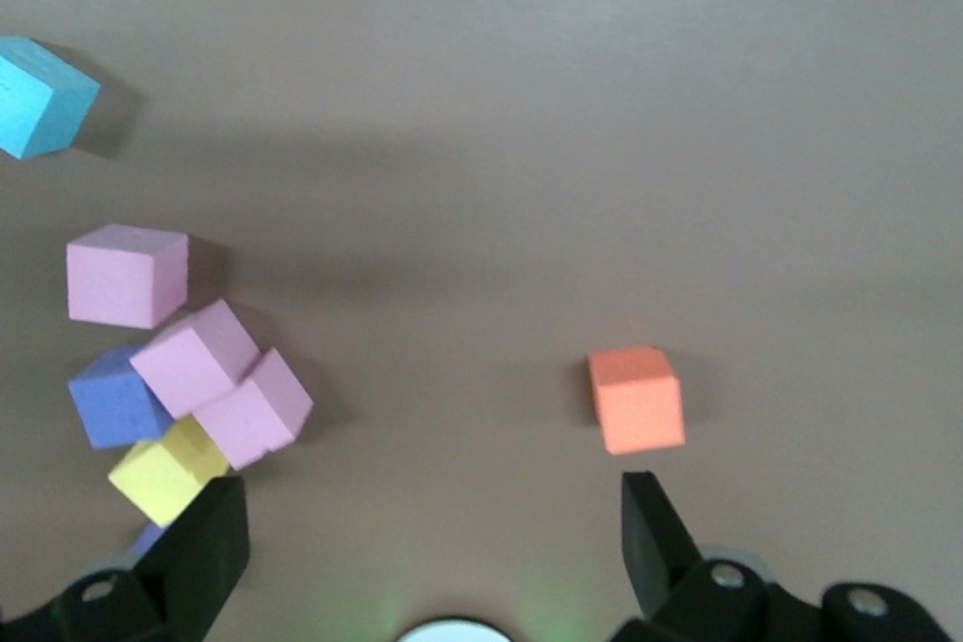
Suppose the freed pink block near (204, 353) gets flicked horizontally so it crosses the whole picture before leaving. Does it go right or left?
right
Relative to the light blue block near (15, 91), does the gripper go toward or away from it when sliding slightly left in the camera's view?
toward
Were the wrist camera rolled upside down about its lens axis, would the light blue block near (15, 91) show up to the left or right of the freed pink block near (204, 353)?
right
